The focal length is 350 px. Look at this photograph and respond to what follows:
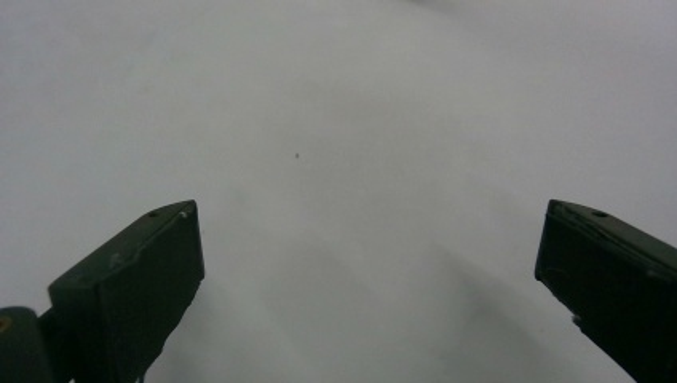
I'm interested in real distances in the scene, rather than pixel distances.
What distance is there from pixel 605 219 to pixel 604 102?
111mm

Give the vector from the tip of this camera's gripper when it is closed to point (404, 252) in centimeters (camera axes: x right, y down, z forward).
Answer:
(1.5, 1.5, 0.9)

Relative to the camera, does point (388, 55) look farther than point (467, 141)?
Yes

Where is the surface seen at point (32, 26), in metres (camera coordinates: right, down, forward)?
(-0.161, -0.087, 0.182)

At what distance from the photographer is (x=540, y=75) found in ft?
0.532

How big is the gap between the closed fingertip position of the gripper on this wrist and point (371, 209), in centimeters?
1.7

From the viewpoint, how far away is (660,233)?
12.4cm

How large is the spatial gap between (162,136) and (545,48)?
0.609 ft

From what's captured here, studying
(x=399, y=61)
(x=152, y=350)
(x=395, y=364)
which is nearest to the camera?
(x=152, y=350)

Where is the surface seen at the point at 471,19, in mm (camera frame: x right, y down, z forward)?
(71, -90, 182)

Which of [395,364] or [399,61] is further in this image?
[399,61]

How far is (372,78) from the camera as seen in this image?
0.530 ft

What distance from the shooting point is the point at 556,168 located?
0.138m

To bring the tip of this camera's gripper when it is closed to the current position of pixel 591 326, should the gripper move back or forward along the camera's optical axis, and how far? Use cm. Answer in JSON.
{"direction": "back", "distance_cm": 3.9}

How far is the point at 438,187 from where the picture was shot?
13.4 centimetres

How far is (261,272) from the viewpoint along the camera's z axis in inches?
4.67

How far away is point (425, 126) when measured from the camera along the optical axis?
0.485ft

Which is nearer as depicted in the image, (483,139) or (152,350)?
(152,350)

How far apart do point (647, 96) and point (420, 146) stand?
0.358ft

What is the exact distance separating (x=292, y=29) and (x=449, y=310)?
0.497 ft

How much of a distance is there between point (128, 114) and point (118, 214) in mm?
50

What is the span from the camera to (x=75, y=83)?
0.531ft

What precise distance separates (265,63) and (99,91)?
7.7 centimetres

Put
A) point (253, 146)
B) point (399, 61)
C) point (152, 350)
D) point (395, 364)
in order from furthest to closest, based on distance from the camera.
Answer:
1. point (399, 61)
2. point (253, 146)
3. point (395, 364)
4. point (152, 350)

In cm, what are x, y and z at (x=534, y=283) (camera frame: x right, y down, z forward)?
(6.6, 3.1, 11.6)

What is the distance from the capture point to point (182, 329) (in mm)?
110

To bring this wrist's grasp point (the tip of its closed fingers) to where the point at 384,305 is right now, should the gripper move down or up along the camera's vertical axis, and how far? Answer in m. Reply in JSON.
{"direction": "down", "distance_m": 0.031}
